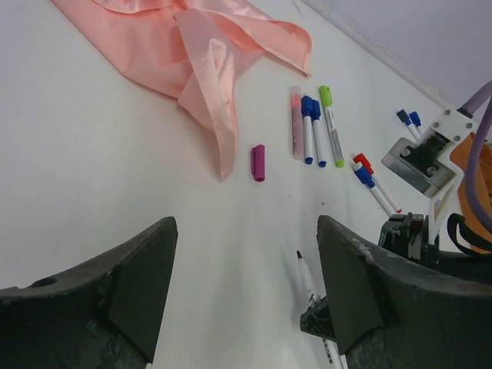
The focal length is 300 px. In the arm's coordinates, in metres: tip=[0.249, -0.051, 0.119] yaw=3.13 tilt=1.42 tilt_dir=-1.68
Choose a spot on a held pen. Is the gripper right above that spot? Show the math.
Held pen: at (306, 274)
Where the gripper would land: (169, 270)
Offset right in the picture: about 0.134 m
Offset up in the picture: about 0.011 m
Picture right, in the arm's axes = (cos(yaw), sin(yaw)) = (cos(3.13), sin(3.13)) = (-1.000, 0.012)
Picture up, in the arm's axes = (-sin(yaw), cos(yaw)) = (-0.012, -1.000)
Move = offset right * picture right + offset up * picture up = 0.134 * (-1.000, 0.012) + 0.011 * (-0.012, -1.000) = (-0.134, -0.009) m
Target = tip + move = (0.249, -0.051) + (-0.134, -0.009) = (0.115, -0.060) m
Distance to move = sqrt((-0.134)^2 + (-0.009)^2) = 0.134 m
Lined up (within 0.02 m)? 0.134 >= 0.02, so no
